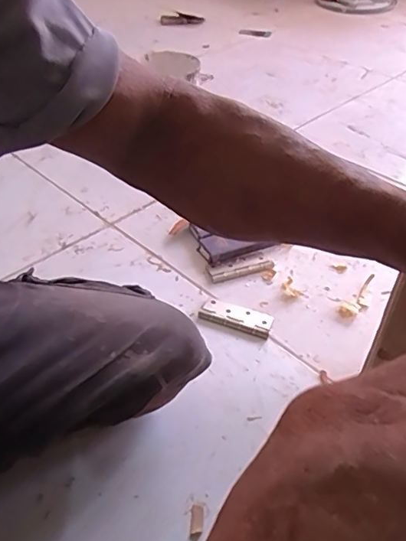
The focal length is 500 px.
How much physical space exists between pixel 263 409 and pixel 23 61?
0.49 metres

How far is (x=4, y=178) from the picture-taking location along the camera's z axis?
1.00m

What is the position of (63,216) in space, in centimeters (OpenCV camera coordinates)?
(-25.8, -10.0, 91.1)

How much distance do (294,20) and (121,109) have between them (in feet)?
6.47

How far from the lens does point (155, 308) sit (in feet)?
1.79

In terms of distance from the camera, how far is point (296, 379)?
655 millimetres

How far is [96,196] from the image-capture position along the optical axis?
95.4cm

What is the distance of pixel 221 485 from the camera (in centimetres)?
55.0

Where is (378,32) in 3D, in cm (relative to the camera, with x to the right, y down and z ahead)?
(67.1, -91.3, 191.7)

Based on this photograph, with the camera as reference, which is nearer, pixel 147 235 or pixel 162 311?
pixel 162 311

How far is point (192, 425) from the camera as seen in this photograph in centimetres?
60.3

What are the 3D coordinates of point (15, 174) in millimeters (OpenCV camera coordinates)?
(-384, -198, 1008)

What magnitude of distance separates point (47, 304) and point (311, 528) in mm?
443

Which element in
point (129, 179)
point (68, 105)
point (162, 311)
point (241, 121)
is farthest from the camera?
point (162, 311)

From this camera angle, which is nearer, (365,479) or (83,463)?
(365,479)

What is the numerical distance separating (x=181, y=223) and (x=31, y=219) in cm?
28.2

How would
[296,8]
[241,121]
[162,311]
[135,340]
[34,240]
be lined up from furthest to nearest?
1. [296,8]
2. [34,240]
3. [162,311]
4. [135,340]
5. [241,121]

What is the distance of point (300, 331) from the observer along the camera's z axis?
716 mm

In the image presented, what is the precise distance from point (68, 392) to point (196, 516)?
190mm

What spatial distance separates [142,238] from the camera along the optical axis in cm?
86.9

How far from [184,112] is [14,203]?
2.330ft

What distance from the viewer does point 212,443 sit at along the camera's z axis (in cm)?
58.7

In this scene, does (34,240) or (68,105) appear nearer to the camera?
(68,105)
